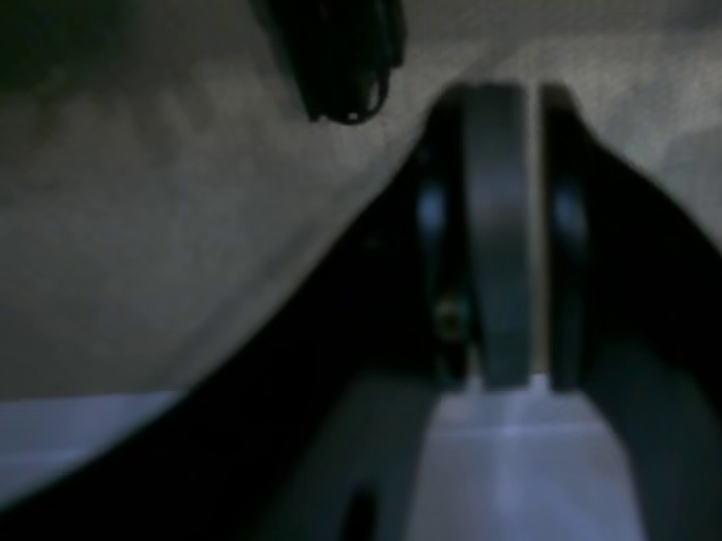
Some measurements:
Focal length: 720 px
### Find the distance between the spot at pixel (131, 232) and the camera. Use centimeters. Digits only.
91.0

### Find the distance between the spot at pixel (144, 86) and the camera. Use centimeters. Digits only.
75.9

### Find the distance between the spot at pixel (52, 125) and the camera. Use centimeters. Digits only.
80.6

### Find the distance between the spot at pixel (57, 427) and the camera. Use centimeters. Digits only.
116.2

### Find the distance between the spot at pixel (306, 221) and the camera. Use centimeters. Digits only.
87.3

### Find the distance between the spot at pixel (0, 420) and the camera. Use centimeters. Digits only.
118.1

